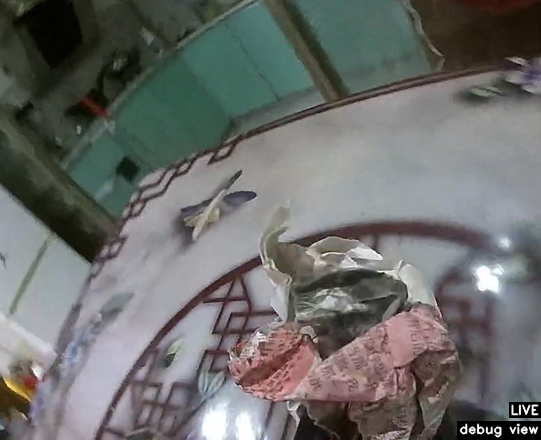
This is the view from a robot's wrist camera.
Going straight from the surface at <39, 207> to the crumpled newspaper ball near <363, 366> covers 2152 mm.
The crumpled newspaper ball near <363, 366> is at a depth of 85 mm.
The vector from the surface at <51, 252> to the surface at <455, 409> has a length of 1938 mm.
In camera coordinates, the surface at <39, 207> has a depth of 1868 mm.
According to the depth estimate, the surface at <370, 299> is 111 mm from the camera.
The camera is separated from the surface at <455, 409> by 154 mm.
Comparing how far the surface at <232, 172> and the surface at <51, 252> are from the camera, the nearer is the surface at <232, 172>.
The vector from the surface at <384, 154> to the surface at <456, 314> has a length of 168 mm.
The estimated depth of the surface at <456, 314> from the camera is 187 mm.
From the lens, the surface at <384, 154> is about 321 mm away.
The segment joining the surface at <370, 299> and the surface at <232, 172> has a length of 372 mm.
